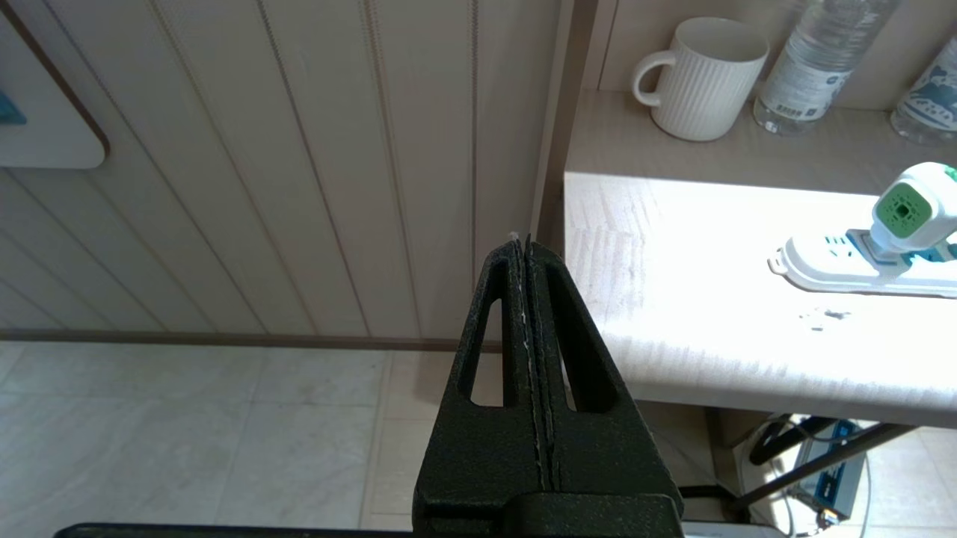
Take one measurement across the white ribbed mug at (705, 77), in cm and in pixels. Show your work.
Real size ≈ 11.1 cm
Edge pixels: (655, 52), (746, 98)
Size in pixels = √((746 − 655)² + (98 − 52)²) = 102 px
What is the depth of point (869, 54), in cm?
55.6
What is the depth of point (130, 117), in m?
0.723
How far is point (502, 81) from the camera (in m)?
0.630
